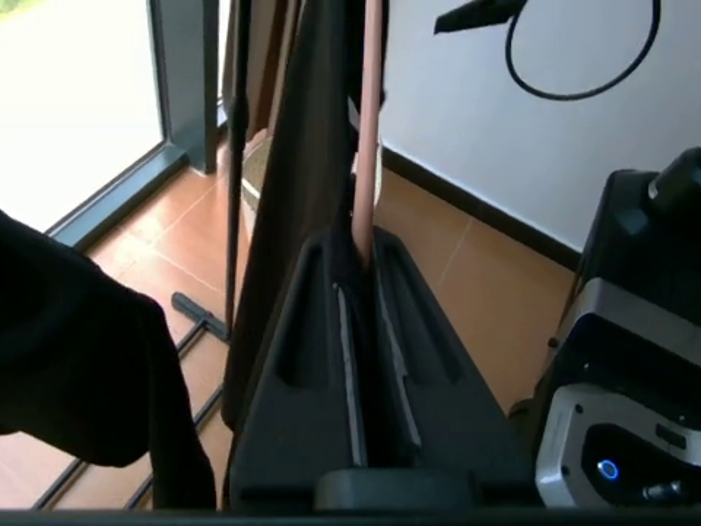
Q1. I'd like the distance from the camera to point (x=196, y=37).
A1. 121.8 centimetres

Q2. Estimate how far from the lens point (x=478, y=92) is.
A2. 146.1 centimetres

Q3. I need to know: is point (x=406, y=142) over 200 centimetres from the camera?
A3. no

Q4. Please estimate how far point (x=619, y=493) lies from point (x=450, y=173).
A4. 138.9 centimetres

